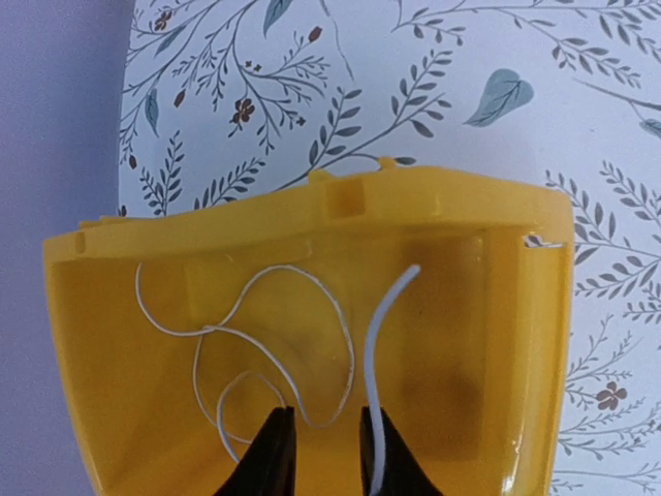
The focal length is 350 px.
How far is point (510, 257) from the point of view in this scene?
0.087 metres

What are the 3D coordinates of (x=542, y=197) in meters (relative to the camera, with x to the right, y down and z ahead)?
(0.056, -0.012, 0.079)

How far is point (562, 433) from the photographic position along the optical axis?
113 mm

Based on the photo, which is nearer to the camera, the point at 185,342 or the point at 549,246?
the point at 549,246

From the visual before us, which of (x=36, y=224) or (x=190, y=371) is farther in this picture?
(x=36, y=224)

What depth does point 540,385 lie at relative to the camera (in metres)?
0.083

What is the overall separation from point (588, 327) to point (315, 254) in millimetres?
118

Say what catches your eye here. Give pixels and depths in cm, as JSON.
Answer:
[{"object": "bin", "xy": [516, 362], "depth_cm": 8.2}]

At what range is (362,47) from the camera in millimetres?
139

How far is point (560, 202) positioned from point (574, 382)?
83 mm

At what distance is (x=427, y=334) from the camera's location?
13.2 centimetres

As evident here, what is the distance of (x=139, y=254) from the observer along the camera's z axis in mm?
87

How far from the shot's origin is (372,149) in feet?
0.458

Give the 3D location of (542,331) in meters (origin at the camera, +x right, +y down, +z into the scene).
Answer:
(0.060, 0.024, 0.083)

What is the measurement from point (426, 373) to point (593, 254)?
0.271ft

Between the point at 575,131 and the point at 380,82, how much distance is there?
8.3cm

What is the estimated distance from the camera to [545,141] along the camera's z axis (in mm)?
115

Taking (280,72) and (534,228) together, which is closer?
(534,228)
